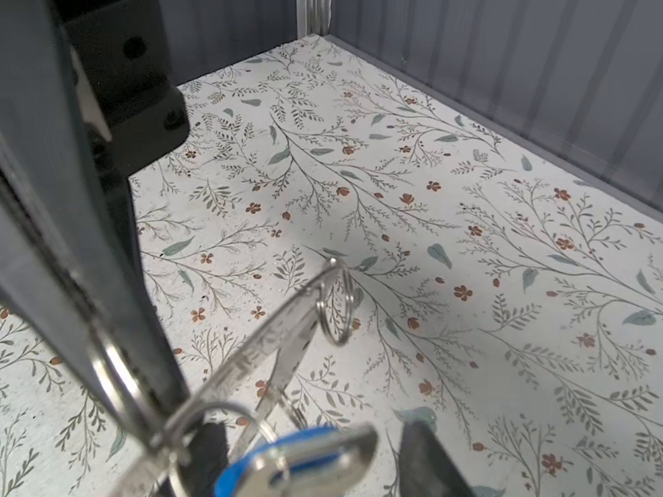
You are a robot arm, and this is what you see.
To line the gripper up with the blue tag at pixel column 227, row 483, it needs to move 12 millimetres left.
